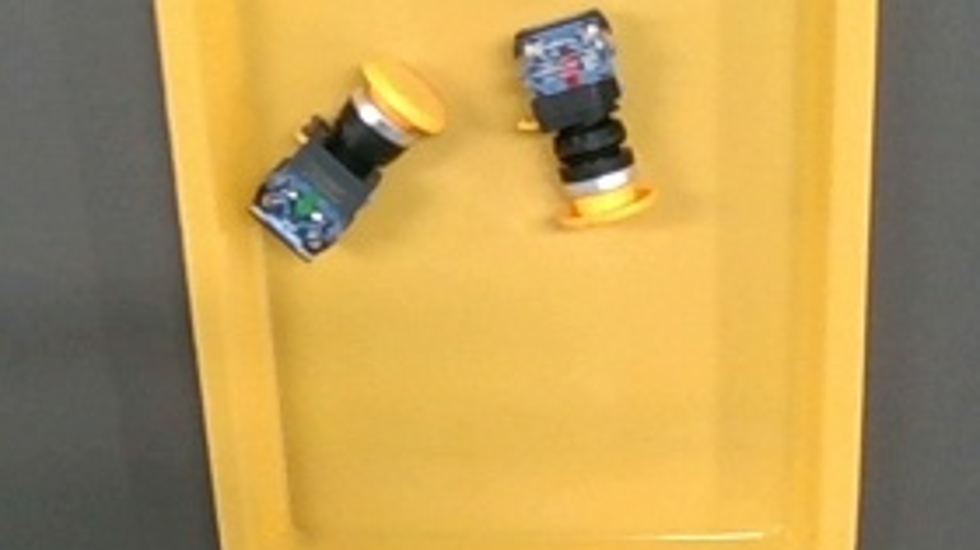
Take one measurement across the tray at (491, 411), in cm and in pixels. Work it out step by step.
True size ≈ 26.6 cm
Opposite edges: (180, 194), (869, 194)
Size in the image = 869 - 180 = 689 px
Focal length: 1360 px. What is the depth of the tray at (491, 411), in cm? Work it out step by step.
Distance = focal length × true size / size in the image = 1360 × 26.6 / 689 = 52.5 cm
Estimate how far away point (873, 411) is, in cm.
56.4
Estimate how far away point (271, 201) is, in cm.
53.2
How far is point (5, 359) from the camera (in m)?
0.60
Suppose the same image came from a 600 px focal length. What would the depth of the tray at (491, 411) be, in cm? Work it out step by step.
Distance = focal length × true size / size in the image = 600 × 26.6 / 689 = 23.2 cm
